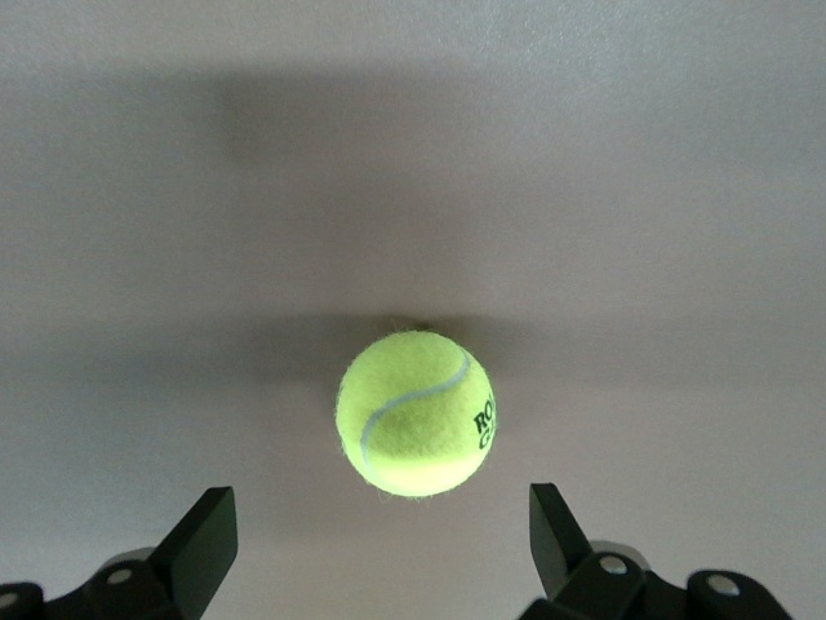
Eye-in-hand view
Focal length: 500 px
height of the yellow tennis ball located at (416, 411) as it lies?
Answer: About 58mm.
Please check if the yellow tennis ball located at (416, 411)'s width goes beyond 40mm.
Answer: Yes.
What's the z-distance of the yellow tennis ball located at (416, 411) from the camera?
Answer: About 186mm.
